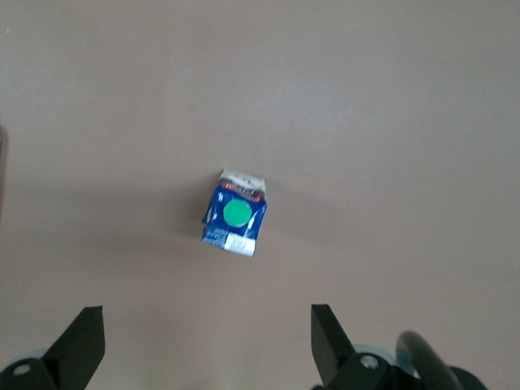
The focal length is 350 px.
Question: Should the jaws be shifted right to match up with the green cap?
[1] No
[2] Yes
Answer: 2

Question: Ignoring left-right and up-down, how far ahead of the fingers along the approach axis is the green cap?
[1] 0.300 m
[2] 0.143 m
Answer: 1

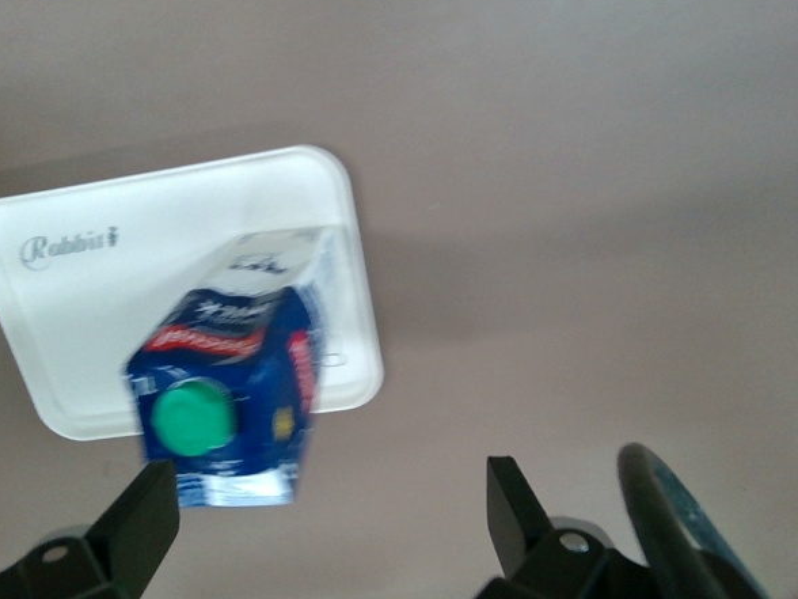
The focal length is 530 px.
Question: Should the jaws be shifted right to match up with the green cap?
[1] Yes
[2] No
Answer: 2

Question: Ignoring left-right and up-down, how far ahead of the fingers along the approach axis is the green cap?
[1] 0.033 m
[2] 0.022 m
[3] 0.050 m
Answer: 3

